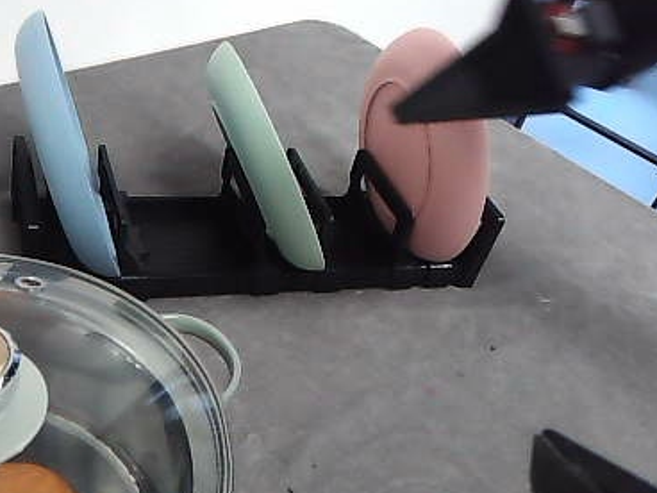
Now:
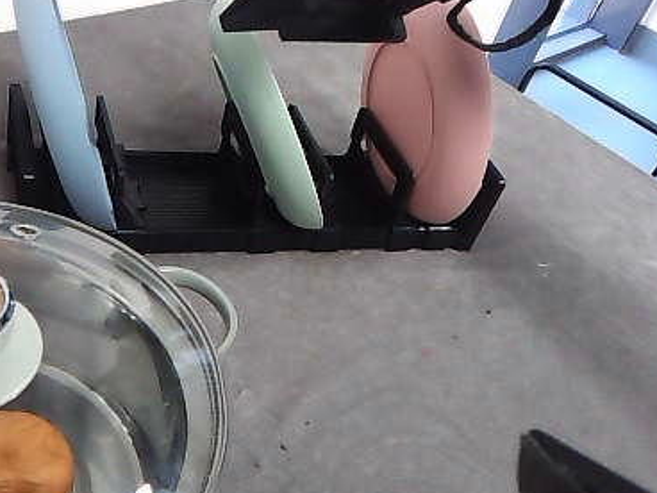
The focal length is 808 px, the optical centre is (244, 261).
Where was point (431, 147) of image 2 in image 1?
[429, 186]
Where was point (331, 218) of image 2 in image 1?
[332, 259]
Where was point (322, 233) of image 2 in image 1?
[324, 274]
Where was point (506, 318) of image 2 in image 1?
[510, 355]
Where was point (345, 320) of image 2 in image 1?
[349, 361]
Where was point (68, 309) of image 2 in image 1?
[73, 359]
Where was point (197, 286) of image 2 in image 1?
[199, 332]
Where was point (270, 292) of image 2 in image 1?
[274, 334]
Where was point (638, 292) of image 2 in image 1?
[641, 324]
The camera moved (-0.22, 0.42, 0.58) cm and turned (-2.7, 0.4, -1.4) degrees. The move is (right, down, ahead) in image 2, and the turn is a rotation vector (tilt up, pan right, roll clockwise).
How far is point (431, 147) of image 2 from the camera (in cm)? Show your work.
Same point in image 1: (429, 186)
Lens distortion: small
With the camera's turn undone = (429, 186) rotated by (2.7, -0.4, 1.4) degrees = (426, 152)
Parallax in x = 426 - 431 = -5 px, too small to triangulate
Estimated depth ≈ 64.6 cm
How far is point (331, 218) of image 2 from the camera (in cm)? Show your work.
Same point in image 1: (332, 259)
Lens distortion: small
With the camera's turn undone = (332, 259) rotated by (2.7, -0.4, 1.4) degrees = (327, 223)
Parallax in y = 223 - 218 = 5 px, too small to triangulate
Estimated depth ≈ 72.4 cm
